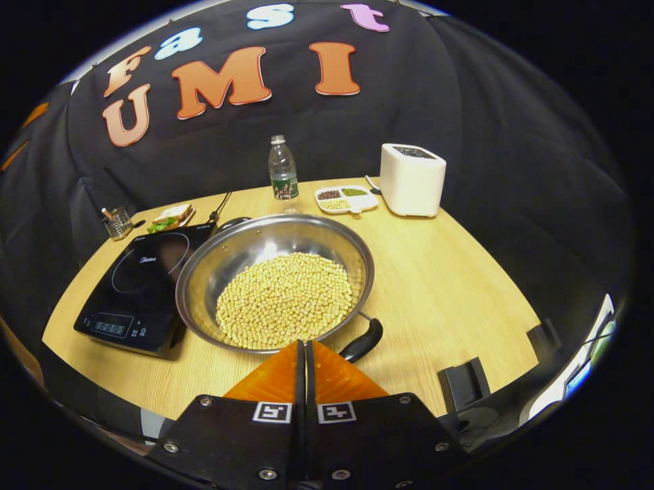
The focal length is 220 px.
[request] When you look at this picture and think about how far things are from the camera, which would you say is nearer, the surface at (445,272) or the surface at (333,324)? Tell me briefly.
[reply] The surface at (333,324) sits closer.
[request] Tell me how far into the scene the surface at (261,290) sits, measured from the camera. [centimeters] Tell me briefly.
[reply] It's 29.5 cm away.
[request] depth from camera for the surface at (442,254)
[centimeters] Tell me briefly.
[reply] Close to 37.7 cm.
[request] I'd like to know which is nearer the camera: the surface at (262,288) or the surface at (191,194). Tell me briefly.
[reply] The surface at (262,288) is the nearer one.
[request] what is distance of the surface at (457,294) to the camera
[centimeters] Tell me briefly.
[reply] It's 29.3 cm away.
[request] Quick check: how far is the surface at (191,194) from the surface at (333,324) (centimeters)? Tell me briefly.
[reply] The distance is about 80.3 cm.
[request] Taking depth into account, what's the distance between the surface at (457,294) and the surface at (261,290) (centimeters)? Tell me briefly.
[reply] It's about 30.2 cm.
